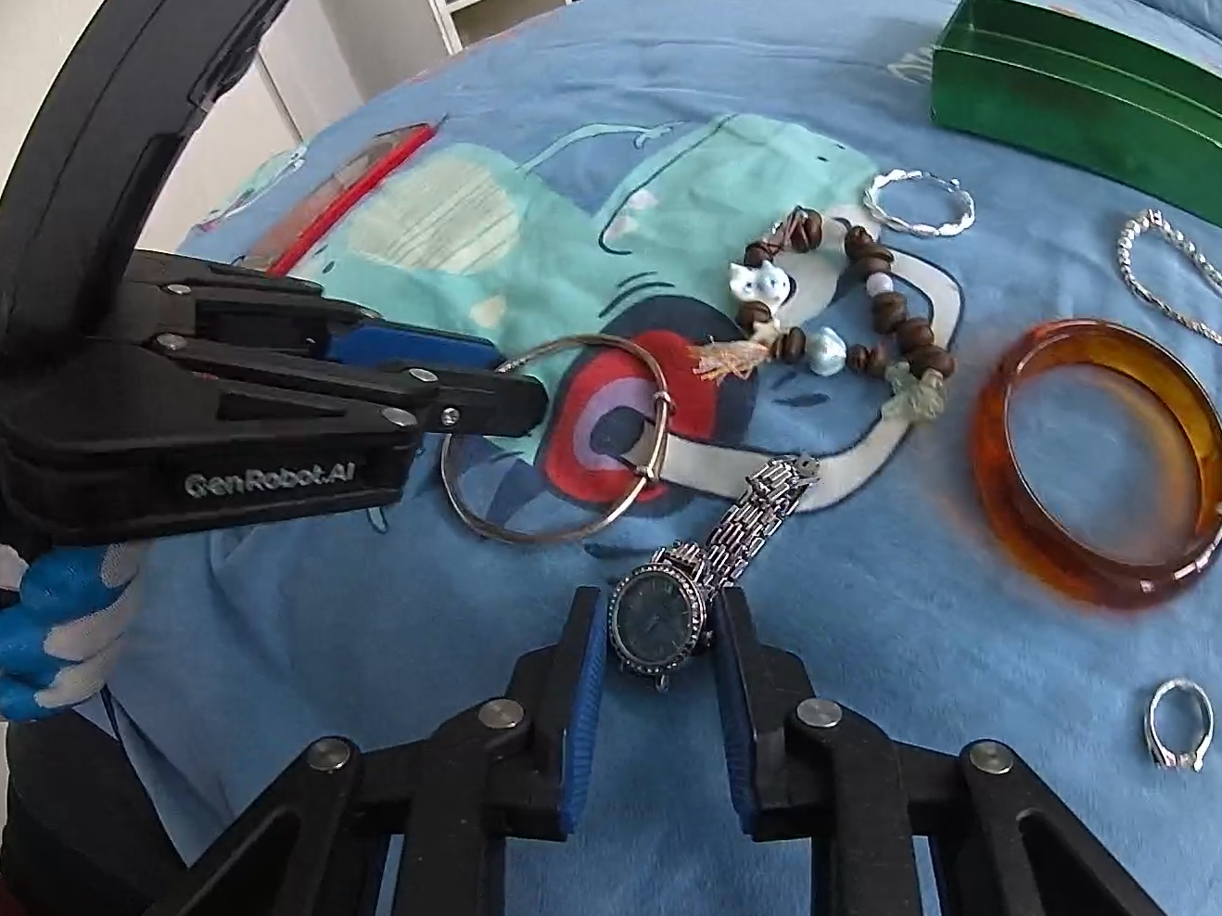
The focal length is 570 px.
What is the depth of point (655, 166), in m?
0.208
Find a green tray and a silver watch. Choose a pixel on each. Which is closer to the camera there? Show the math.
Green tray: at (1045, 81), depth ≈ 14.1 cm
Silver watch: at (658, 608), depth ≈ 11.3 cm
Comparison: 11.3 < 14.1
Closer to the camera: silver watch
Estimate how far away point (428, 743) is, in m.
0.067
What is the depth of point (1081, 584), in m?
0.094
